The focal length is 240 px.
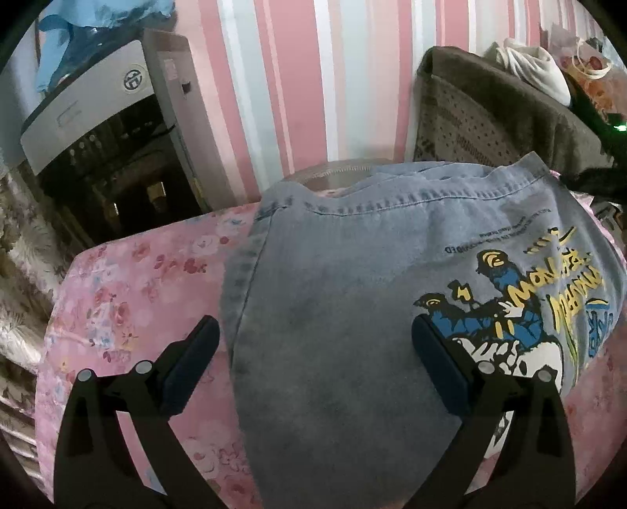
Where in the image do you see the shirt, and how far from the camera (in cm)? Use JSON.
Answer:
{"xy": [353, 313], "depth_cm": 13.8}

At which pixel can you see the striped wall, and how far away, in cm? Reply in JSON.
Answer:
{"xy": [294, 78], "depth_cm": 53.4}

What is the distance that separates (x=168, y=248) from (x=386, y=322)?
26.0 cm

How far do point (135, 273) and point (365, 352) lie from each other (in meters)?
0.28

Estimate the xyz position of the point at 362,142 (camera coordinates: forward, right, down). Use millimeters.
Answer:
(726, 163, -355)

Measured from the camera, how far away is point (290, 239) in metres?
0.18

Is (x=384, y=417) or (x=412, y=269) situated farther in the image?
(x=412, y=269)

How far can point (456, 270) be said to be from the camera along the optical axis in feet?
0.50

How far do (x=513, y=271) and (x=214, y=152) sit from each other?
2.466 feet

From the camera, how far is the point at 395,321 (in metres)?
0.13

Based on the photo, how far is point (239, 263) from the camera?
6.35 inches

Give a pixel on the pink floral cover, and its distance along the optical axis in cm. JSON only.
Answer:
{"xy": [118, 313], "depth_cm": 20.1}

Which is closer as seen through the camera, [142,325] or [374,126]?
[142,325]

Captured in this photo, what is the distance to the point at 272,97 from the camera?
56.4 centimetres

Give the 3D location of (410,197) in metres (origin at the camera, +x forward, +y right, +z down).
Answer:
(0.220, 0.095, -0.052)

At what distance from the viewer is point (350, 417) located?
0.10m

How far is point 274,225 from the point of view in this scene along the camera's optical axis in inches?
7.58

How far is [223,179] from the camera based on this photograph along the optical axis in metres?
0.73

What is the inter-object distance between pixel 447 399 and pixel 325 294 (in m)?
0.10

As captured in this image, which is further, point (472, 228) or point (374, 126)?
point (374, 126)
